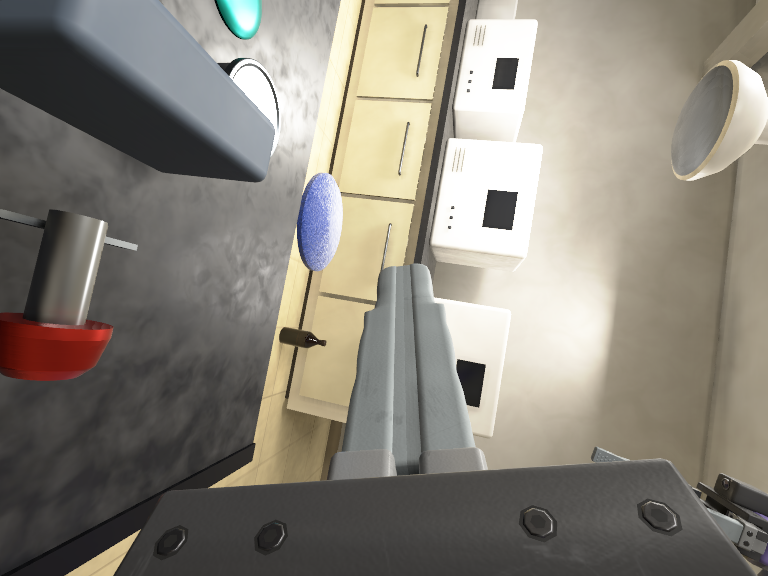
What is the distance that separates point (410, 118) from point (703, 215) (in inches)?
108.16

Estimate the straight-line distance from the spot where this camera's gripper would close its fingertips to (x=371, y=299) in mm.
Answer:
2389

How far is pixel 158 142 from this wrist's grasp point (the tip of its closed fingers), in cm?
16.6

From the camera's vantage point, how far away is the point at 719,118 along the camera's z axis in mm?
1630

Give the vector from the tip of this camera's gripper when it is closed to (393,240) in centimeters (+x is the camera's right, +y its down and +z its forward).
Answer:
(5.4, -31.7, 239.9)

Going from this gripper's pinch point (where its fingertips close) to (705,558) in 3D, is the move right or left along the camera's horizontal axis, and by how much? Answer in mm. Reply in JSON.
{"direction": "right", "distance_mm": 28}

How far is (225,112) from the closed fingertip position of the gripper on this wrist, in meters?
0.143

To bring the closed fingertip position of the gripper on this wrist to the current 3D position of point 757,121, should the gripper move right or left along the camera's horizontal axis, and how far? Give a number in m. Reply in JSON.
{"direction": "right", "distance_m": 1.553}

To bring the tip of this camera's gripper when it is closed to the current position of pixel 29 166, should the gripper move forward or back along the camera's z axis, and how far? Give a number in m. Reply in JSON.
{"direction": "forward", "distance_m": 0.109}

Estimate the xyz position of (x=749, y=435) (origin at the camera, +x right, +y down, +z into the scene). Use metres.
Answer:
(2.592, 1.046, 2.710)

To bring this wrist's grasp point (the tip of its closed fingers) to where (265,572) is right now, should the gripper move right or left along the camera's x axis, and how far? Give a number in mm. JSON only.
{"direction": "left", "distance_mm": 25}

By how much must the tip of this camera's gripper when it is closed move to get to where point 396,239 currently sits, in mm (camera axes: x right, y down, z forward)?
(74, -323, 2396)

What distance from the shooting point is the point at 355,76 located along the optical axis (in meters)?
2.783

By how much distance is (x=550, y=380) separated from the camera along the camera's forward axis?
344.0 cm

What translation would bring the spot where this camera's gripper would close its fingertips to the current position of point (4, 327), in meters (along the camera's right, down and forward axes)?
(-0.187, 0.021, 0.011)

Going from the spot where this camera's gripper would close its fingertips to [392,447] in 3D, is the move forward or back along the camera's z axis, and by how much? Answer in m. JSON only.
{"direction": "back", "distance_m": 0.089}

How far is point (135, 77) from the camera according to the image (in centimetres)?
15.8

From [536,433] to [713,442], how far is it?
4.357 feet

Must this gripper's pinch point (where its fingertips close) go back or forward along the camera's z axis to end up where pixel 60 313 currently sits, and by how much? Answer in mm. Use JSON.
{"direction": "forward", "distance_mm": 28}

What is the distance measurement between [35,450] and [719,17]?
5.287 metres
